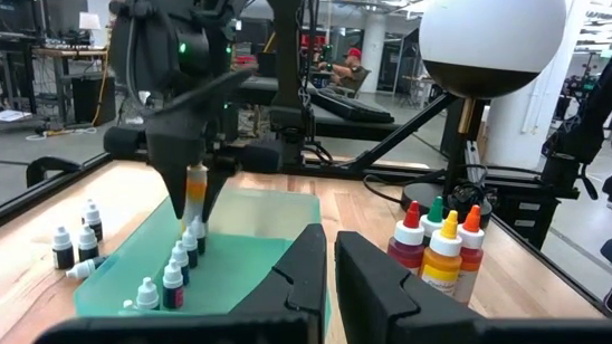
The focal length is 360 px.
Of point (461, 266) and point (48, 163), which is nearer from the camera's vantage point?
point (461, 266)

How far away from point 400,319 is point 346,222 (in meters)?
0.66

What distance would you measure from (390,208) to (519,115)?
3257 mm

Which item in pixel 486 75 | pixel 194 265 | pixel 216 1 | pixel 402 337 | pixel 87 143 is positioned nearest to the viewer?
pixel 402 337

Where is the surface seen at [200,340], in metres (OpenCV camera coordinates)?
(-0.010, 0.016, 0.035)

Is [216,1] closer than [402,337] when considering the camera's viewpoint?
No

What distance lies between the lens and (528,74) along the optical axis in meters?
0.63

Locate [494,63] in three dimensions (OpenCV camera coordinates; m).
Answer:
(0.329, -0.190, 0.636)

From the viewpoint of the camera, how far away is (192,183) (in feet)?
1.45

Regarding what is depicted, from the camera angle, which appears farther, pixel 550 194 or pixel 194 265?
pixel 550 194

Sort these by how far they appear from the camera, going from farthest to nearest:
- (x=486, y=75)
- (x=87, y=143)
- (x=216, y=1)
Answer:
(x=87, y=143) → (x=486, y=75) → (x=216, y=1)

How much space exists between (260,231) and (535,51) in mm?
551

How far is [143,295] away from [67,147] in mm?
3065

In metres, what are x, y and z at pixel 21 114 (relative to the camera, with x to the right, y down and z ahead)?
(-2.689, -0.543, 3.358)

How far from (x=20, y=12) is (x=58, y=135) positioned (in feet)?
3.95

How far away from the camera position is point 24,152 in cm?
267.2

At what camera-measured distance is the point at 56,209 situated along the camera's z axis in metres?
0.59

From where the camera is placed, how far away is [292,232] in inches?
23.32

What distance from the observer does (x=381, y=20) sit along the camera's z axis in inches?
172.48

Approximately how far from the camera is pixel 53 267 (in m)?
0.45

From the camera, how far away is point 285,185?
33.91 inches

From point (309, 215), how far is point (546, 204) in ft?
3.11

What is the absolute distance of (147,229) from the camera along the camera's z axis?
0.47m
